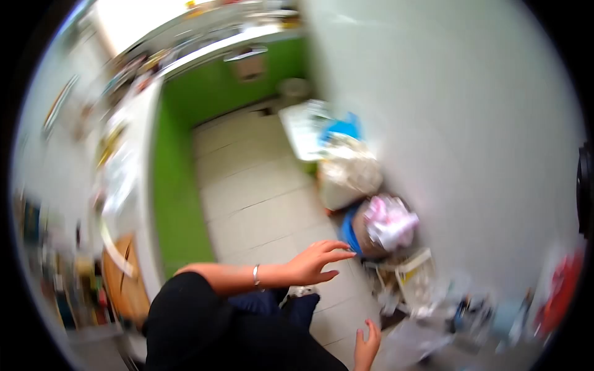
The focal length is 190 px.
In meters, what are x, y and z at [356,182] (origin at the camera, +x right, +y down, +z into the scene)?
(0.243, -0.033, 0.834)

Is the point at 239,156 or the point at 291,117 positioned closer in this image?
the point at 291,117

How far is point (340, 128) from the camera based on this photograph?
1.035 meters

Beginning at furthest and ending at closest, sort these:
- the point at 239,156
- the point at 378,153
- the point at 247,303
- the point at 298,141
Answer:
1. the point at 239,156
2. the point at 298,141
3. the point at 378,153
4. the point at 247,303

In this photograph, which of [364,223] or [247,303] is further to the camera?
[364,223]

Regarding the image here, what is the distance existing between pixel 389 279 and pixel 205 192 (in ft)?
4.698

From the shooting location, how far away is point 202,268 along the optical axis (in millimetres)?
283

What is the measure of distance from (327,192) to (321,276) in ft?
2.174

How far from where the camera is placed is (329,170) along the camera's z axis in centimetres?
84.7

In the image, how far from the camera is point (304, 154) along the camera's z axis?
116.2 centimetres

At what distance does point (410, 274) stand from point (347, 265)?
1.807 feet

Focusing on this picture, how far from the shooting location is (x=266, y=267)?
13.22 inches

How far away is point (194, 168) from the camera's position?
1.444 meters

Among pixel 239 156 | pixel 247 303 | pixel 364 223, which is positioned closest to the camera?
pixel 247 303

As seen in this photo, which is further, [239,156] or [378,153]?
[239,156]

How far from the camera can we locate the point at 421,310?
0.617 metres

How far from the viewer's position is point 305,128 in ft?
3.877

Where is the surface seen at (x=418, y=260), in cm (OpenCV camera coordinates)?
(51.5, 31.6, 69.3)

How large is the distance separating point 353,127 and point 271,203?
0.797m

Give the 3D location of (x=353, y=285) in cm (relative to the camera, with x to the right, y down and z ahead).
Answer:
(34.1, 64.0, 113.4)

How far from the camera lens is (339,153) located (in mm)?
829

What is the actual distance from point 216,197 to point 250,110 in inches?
37.04

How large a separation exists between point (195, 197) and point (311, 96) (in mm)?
1217
